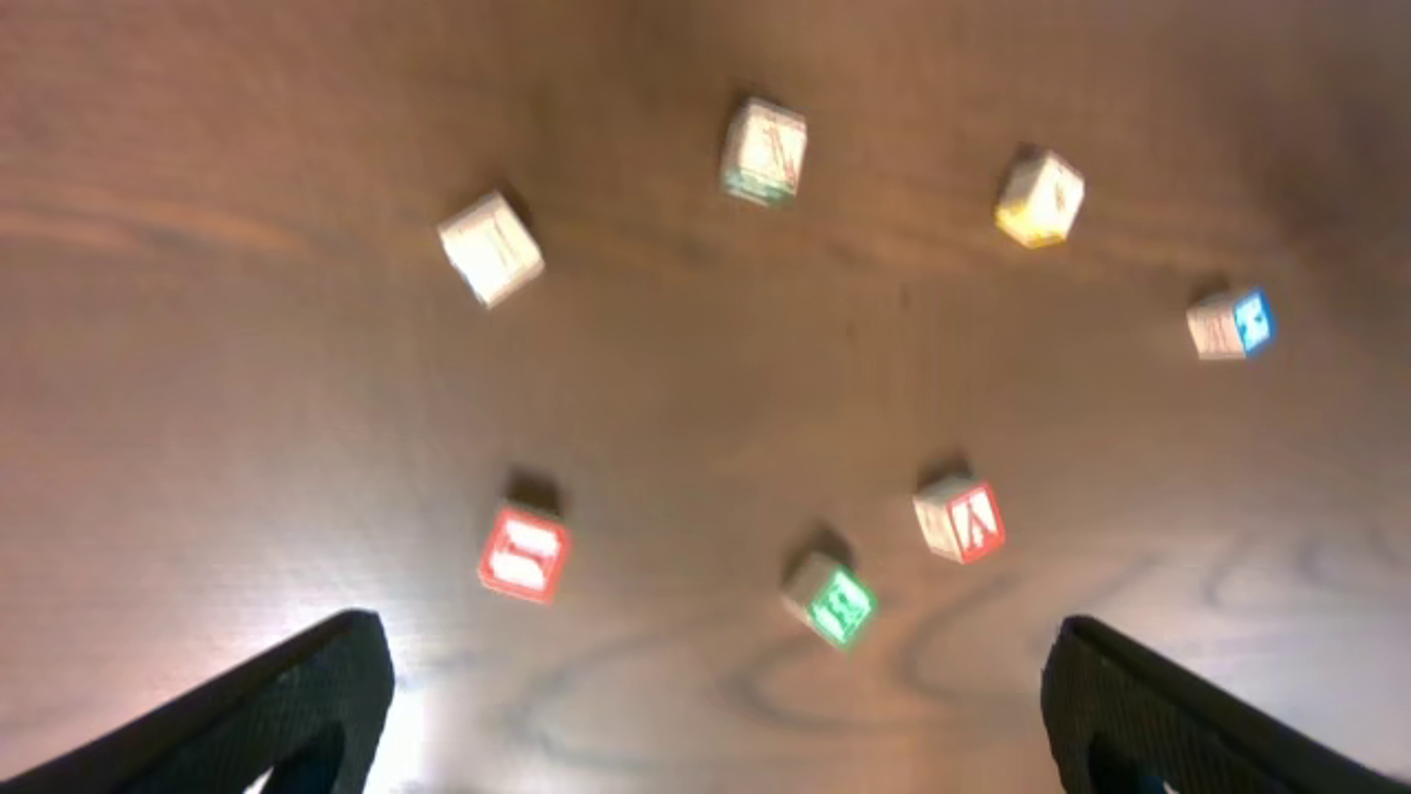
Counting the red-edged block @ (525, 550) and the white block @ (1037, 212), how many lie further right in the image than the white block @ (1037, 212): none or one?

none

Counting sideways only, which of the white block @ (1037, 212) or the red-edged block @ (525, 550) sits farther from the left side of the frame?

the white block

